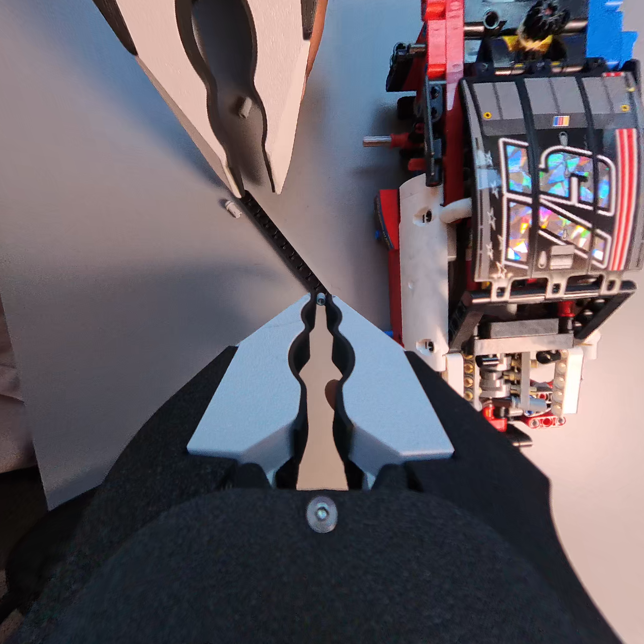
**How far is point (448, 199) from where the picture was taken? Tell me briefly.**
Point (448, 199) sits about 0.129 m away.

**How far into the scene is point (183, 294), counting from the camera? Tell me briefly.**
That's 0.176 m.

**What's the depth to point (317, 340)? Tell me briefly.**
Point (317, 340) sits about 0.182 m away.

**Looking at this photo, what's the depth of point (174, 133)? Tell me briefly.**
Point (174, 133) sits about 0.164 m away.

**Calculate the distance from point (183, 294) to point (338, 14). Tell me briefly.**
It comes to 0.189 m.

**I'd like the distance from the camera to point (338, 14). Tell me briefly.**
The camera is 0.159 m from point (338, 14).

